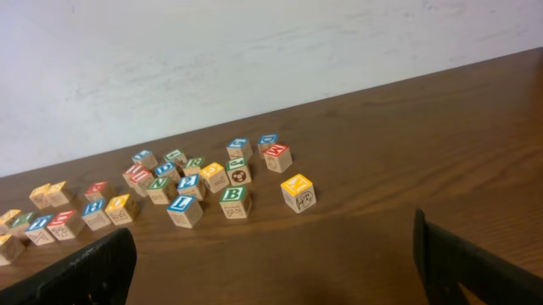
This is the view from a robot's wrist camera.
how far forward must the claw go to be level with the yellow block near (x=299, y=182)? 21.6 cm
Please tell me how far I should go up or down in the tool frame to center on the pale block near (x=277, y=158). down 10.4 cm
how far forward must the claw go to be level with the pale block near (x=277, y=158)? 28.9 cm
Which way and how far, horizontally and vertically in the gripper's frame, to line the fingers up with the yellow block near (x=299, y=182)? right 3.5 cm; down 10.1 cm
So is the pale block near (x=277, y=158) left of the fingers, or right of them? right
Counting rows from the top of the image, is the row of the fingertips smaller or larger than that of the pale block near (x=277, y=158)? larger
